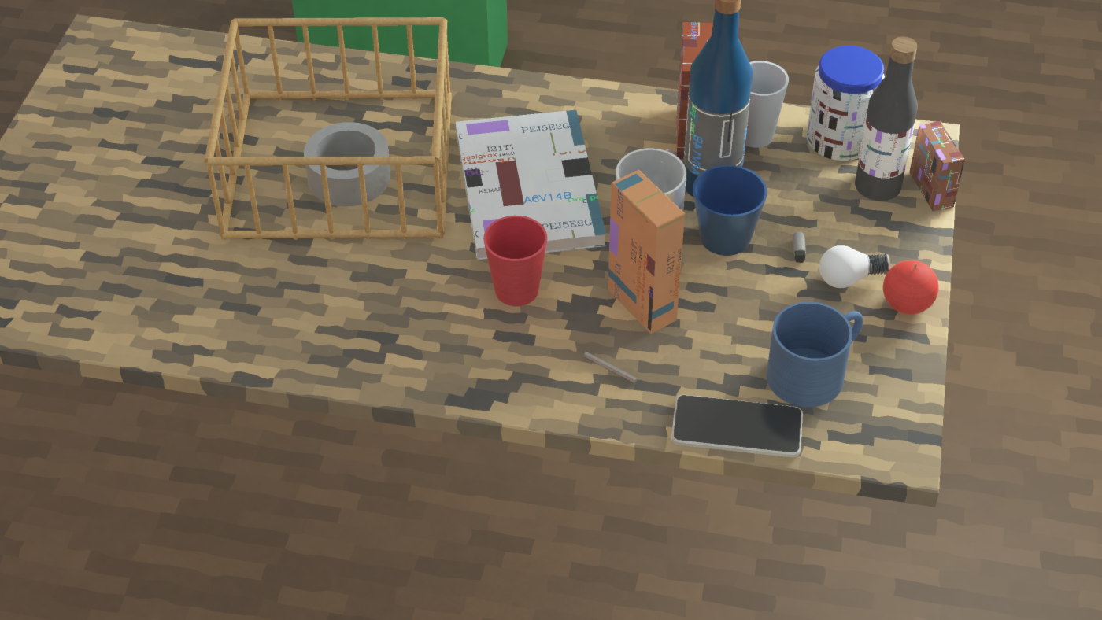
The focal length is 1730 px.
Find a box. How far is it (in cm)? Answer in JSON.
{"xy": [645, 250], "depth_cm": 198.7}
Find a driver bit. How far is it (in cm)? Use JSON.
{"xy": [610, 367], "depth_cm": 202.7}
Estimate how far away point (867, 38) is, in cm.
368.9
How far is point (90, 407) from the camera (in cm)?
301.5
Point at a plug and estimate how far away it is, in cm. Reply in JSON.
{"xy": [799, 247], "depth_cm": 214.5}
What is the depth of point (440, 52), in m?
2.21
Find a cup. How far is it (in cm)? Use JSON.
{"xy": [765, 102], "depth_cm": 222.2}
